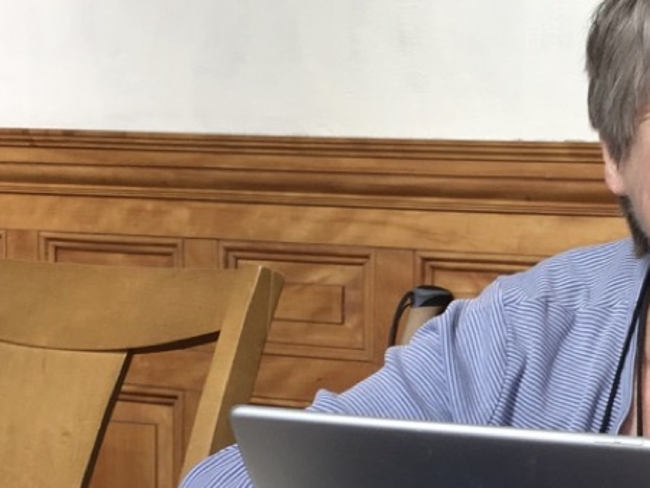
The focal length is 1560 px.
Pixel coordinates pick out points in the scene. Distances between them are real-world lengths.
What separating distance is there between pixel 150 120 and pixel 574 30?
78 cm

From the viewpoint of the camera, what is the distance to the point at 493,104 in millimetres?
2483

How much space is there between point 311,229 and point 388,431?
1.86 metres

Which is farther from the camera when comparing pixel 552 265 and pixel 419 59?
pixel 419 59

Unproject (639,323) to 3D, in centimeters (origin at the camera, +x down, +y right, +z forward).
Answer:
(7, 29, 141)

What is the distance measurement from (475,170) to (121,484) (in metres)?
0.90

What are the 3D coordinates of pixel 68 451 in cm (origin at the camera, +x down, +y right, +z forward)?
(20, -25, 155)

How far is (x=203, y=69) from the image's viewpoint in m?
2.72

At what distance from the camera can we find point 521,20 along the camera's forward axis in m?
2.46

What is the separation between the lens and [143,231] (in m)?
2.82

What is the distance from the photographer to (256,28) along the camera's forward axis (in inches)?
105

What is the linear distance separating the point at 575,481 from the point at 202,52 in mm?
2041

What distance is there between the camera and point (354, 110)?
260cm

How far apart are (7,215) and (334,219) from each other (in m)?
0.68

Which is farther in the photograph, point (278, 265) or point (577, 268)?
point (278, 265)

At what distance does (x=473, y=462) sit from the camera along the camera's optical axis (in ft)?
2.57

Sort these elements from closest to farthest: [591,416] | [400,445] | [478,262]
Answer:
[400,445] < [591,416] < [478,262]

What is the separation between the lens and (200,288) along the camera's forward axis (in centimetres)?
154

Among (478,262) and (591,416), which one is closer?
(591,416)

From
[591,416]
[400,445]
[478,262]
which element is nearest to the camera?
[400,445]

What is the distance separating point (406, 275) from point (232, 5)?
55 centimetres

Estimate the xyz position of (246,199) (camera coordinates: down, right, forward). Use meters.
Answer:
(-0.08, -0.13, 2.70)

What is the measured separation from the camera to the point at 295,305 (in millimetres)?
2678
